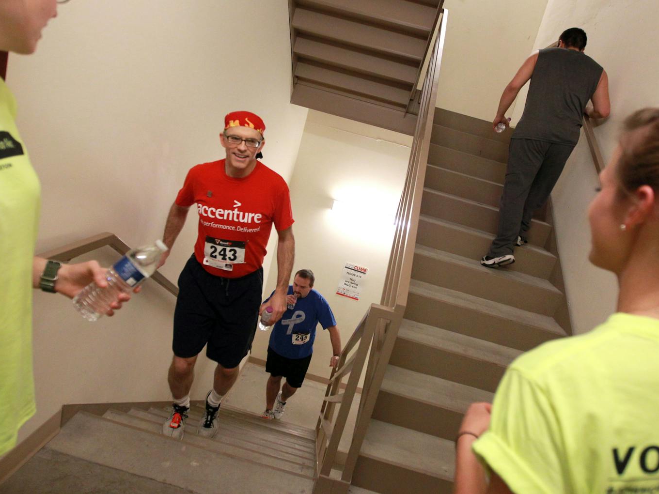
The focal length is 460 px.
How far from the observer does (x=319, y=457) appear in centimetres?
285

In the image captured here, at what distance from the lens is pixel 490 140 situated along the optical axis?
410 cm

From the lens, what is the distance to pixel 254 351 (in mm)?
6379

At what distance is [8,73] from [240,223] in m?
1.11

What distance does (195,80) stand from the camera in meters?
2.64

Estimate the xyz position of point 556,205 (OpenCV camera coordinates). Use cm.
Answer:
(176, -32, 361)

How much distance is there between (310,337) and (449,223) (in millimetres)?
1683

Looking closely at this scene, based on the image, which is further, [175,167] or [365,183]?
[365,183]

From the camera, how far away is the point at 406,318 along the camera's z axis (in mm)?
2957

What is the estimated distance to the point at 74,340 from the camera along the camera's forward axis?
2134 mm

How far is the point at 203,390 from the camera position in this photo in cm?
513

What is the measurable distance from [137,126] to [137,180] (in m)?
0.29

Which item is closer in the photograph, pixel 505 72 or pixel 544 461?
pixel 544 461

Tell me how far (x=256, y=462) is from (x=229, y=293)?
83cm

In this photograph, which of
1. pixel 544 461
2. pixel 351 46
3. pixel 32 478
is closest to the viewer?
pixel 544 461

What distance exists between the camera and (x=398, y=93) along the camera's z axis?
447 cm

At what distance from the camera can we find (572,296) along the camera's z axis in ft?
9.87

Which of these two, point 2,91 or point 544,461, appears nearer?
point 544,461

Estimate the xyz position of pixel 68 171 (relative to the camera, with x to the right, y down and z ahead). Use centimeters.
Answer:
(-101, -29, 178)

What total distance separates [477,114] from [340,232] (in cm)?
227

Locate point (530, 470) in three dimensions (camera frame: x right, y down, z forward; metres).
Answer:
(0.24, 0.26, 0.54)

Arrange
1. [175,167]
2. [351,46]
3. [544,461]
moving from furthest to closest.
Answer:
[351,46] → [175,167] → [544,461]

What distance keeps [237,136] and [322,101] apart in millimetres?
2645
